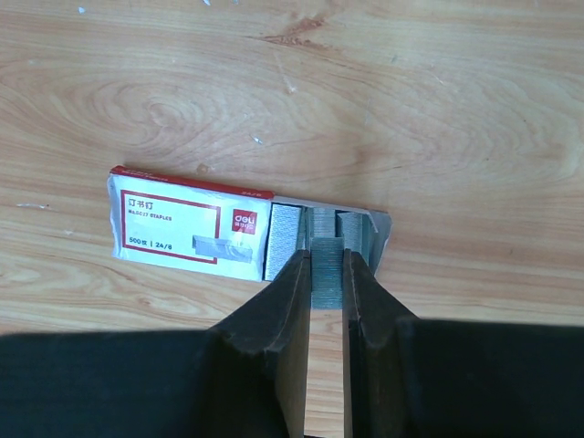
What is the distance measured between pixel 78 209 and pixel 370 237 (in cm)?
13.3

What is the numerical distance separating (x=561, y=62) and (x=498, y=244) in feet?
0.247

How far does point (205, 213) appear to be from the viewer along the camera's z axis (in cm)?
16.5

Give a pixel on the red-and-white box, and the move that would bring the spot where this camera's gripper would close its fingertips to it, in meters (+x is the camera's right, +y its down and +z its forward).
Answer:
(183, 229), offset (-0.052, -0.013, 0.019)

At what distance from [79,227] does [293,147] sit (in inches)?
4.25

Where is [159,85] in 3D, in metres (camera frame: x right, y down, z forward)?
(-0.053, -0.054, 0.161)

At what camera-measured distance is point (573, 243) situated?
159mm

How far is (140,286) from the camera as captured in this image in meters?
0.197

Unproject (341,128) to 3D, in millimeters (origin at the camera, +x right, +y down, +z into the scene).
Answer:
(20, -37, 157)

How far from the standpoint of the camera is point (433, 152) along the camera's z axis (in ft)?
0.507

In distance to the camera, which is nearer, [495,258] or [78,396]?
[78,396]

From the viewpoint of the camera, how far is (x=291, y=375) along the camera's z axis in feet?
0.254

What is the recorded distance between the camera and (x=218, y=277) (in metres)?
0.189

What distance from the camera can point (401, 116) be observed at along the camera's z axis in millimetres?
152

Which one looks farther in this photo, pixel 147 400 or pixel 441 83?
pixel 441 83

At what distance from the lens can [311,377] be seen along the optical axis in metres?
0.203

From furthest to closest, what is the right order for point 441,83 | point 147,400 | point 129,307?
point 129,307 > point 441,83 > point 147,400

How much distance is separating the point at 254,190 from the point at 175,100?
4.8 centimetres
